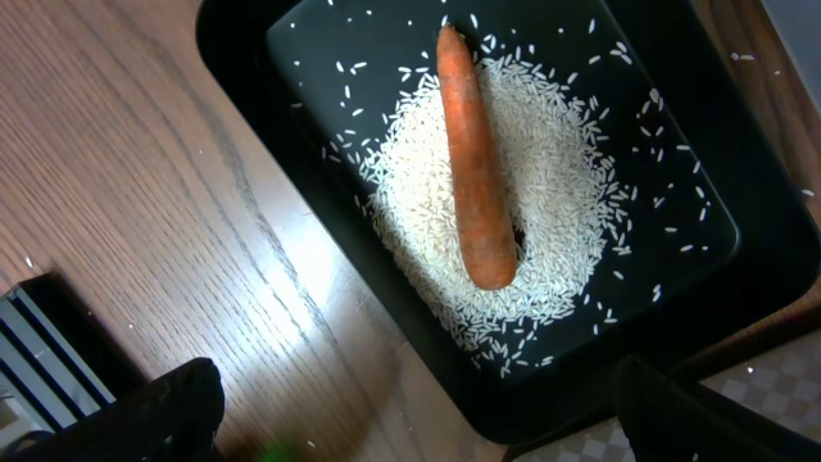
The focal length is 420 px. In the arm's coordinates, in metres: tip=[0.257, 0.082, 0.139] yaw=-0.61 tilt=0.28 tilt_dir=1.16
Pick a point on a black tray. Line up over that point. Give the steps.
Black tray: at (760, 236)
Spot straight below the gripper: (426, 243)
Gap right in the image ~ 0.173 m
Gap up in the image ~ 0.010 m
Image right, in the arm's axes = (cos(yaw), sin(yaw)) = (cos(-0.61), sin(-0.61)) = (0.820, -0.573)
Image up, in the arm's axes = (-sin(yaw), cos(yaw)) = (0.573, 0.820)
Move = gap right * image right + gap up * image up = 0.173 * (0.820, -0.573) + 0.010 * (0.573, 0.820) = (0.148, -0.091) m
New position = tip + move = (0.257, 0.082) + (0.148, -0.091) = (0.405, -0.009) m
Distance to move = sqrt(0.148**2 + (-0.091)**2) = 0.174 m
Lined up before the move (within 0.02 m)? 0.174 >= 0.02, so no
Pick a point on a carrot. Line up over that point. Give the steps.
Carrot: at (482, 217)
Spot straight below the gripper: (426, 243)
Gap right in the image ~ 0.028 m
Gap up in the image ~ 0.019 m
Image right, in the arm's axes = (cos(yaw), sin(yaw)) = (cos(-0.61), sin(-0.61)) = (0.820, -0.573)
Image up, in the arm's axes = (-sin(yaw), cos(yaw)) = (0.573, 0.820)
Move = gap right * image right + gap up * image up = 0.028 * (0.820, -0.573) + 0.019 * (0.573, 0.820) = (0.034, 0.000) m
New position = tip + move = (0.257, 0.082) + (0.034, 0.000) = (0.291, 0.082) m
Distance to move = sqrt(0.034**2 + 0.000**2) = 0.034 m
Lined up before the move (within 0.02 m)? 0.034 >= 0.02, so no
